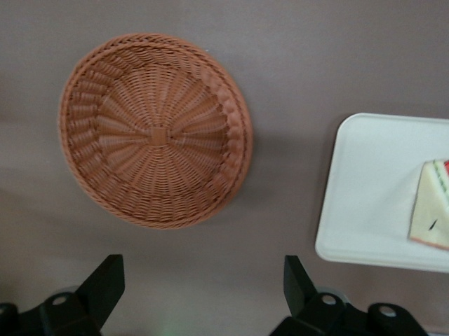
| the basket seen at (x=156, y=132) lateral side relative to the gripper | left |
| vertical error from the tool axis to the basket seen at (x=156, y=132), wrist view (inches) | 2.7 up |
| forward distance from the jaw tips along the gripper's axis to the basket seen at (x=156, y=132) (inches) | 11.6 |
